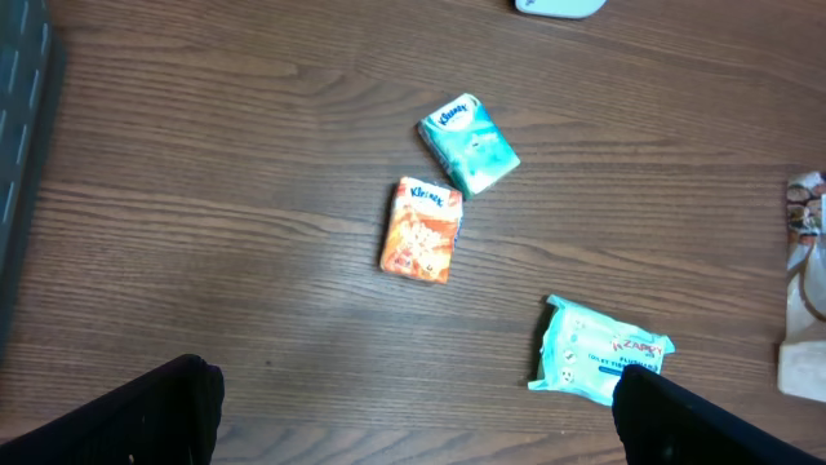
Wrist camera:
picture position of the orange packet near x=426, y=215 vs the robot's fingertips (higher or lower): higher
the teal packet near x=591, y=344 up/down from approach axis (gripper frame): down by 161 mm
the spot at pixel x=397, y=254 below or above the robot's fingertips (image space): above
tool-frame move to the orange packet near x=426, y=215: right by 9 mm; down by 55 mm; forward by 222 mm
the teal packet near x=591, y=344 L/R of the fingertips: right
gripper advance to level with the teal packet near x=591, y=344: 199 mm
